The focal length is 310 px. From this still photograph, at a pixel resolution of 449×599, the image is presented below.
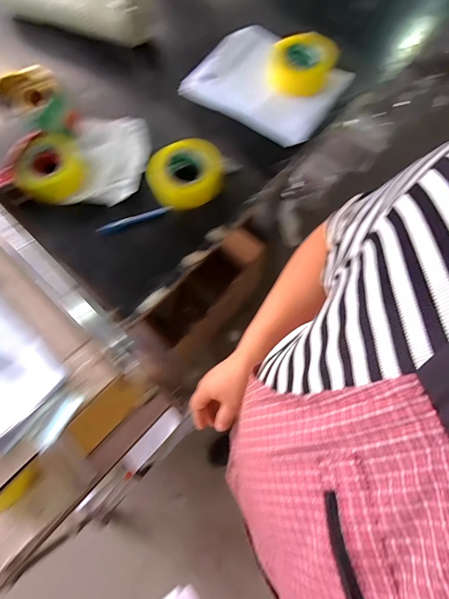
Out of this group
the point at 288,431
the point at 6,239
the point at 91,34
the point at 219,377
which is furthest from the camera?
the point at 91,34

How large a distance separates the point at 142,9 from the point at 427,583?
3.597 ft

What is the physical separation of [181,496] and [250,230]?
3.293 ft

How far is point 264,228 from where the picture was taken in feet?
3.396

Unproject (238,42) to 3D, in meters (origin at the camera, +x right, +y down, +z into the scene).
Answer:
(0.033, -0.608, 0.741)

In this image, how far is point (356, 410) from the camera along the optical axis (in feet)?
0.632

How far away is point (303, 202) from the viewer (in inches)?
47.21

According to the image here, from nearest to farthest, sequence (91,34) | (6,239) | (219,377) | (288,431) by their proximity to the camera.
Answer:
1. (288,431)
2. (219,377)
3. (6,239)
4. (91,34)

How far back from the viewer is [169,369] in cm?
116.3

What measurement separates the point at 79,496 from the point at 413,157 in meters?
1.702

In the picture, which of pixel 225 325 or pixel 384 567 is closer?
pixel 384 567

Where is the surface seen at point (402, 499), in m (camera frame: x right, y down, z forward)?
(0.095, 0.107, 0.168)

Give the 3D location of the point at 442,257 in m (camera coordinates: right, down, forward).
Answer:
(0.118, -0.022, 0.169)

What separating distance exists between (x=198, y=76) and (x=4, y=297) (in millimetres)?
640

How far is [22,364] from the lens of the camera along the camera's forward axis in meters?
0.492

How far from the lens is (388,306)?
0.192 meters

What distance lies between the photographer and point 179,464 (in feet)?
3.819

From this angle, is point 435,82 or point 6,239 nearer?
point 6,239

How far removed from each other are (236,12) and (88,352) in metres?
1.317

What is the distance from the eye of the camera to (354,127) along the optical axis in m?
1.291

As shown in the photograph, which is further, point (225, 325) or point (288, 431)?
point (225, 325)

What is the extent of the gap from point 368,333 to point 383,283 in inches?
1.34

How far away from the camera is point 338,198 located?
1211mm
